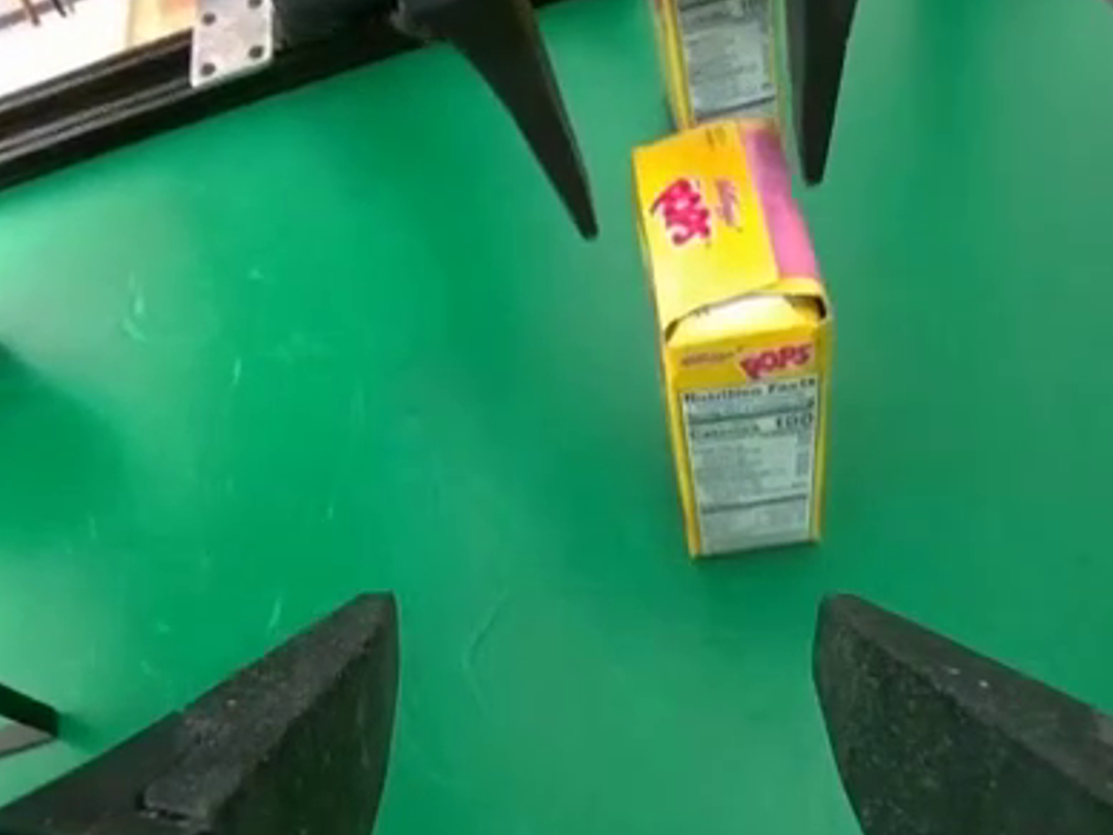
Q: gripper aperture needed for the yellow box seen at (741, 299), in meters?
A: 0.041
